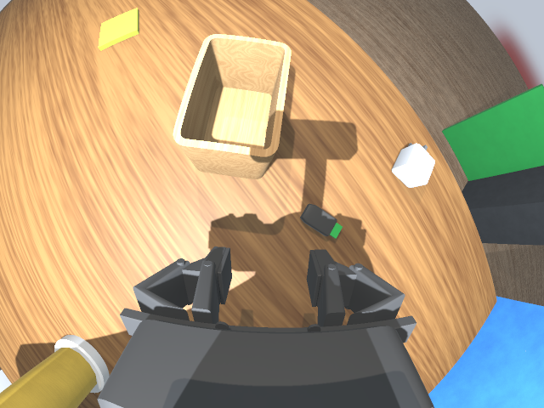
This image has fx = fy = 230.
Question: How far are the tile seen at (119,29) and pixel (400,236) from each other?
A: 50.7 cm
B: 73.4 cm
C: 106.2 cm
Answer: A

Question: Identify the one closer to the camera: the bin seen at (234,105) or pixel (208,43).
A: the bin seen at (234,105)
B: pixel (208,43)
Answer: B

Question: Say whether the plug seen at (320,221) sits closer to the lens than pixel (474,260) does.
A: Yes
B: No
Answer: A

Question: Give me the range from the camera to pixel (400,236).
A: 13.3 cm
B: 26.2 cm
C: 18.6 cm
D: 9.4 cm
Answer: B

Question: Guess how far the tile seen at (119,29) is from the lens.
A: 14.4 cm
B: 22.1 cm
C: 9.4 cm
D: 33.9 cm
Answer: B

